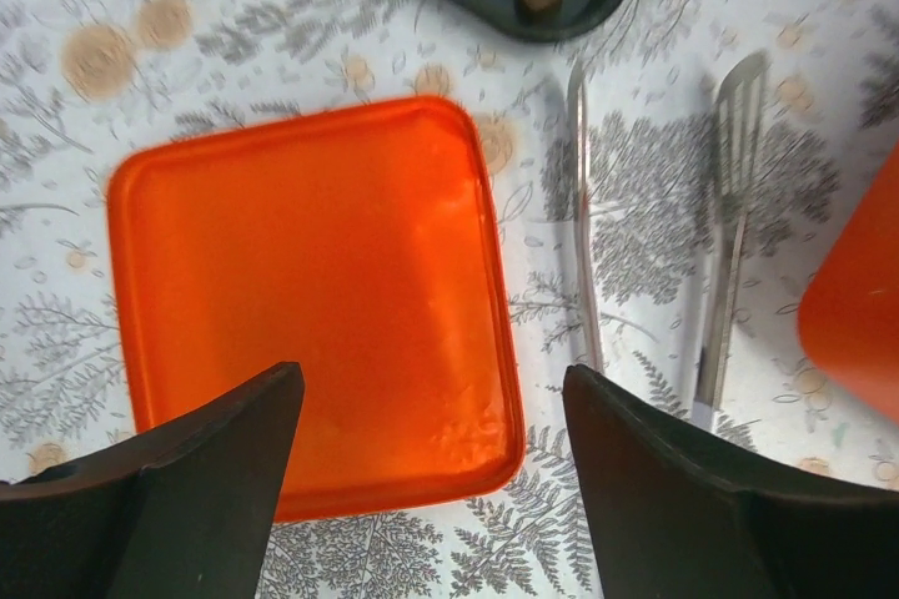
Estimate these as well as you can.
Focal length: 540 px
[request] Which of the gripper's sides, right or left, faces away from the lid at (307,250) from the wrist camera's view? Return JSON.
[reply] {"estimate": "right"}
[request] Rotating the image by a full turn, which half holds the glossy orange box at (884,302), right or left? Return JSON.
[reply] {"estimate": "right"}
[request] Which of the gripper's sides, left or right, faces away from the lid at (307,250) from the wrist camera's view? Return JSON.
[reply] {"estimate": "right"}
